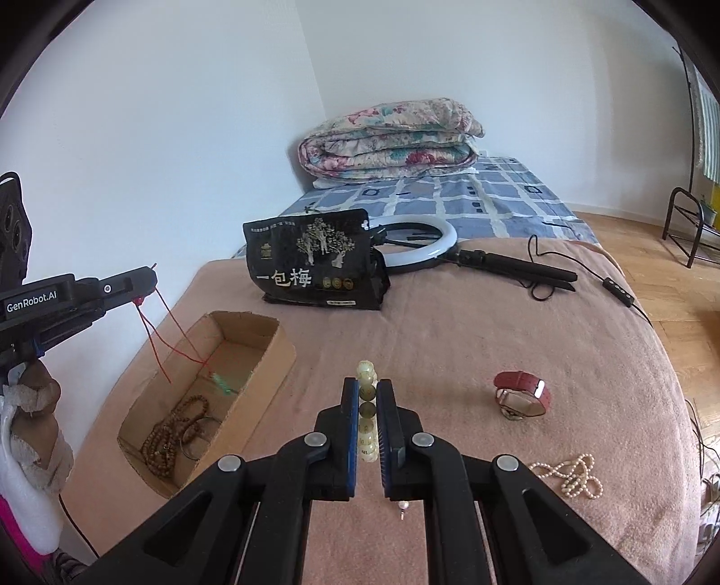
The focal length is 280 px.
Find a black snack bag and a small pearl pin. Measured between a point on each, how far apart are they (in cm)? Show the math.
Black snack bag: pixel (315, 263), depth ~ 41.6 cm
Small pearl pin: pixel (402, 508), depth ~ 19.9 cm
Difference across the image ~ 27.0 cm
Depth difference = 41.6 - 19.9 = 21.7 cm
Total distance = sqrt(difference across the image**2 + depth difference**2) = sqrt(27.0**2 + 21.7**2) = 34.6 cm
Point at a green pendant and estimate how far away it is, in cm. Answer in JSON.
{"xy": [222, 384], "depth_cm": 35.4}
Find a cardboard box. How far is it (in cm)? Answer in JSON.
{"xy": [264, 360], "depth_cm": 29.7}
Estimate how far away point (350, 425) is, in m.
0.09
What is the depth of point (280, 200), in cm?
100.1
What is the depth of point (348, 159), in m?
1.00
